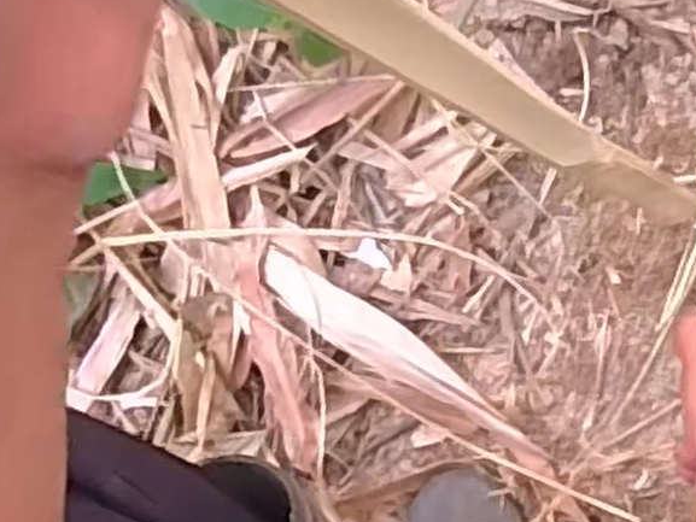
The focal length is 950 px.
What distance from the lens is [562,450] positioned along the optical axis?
0.634 metres

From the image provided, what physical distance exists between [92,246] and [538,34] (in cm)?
35.9

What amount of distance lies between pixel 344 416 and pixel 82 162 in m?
0.499

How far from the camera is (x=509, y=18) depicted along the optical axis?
68.4 centimetres

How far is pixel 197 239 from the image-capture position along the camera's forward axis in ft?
2.322

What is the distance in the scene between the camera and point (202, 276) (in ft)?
2.350

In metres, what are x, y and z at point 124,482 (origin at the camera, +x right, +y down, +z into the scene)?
(-0.074, 0.075, 0.338)

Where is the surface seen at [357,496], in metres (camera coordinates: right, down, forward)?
(0.008, 0.161, 0.655)

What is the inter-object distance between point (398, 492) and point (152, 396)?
8.11 inches

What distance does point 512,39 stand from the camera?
0.680m

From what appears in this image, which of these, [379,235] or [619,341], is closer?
[619,341]

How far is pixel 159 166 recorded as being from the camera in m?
0.731

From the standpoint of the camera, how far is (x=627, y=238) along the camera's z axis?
25.28 inches

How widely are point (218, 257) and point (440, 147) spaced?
6.97 inches

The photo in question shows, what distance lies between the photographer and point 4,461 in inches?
8.88

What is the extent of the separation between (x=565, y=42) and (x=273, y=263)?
0.262m

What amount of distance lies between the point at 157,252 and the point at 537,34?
1.077ft

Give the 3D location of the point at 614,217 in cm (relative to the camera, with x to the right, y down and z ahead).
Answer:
(18.8, -3.1, 65.1)

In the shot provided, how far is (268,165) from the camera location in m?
0.682
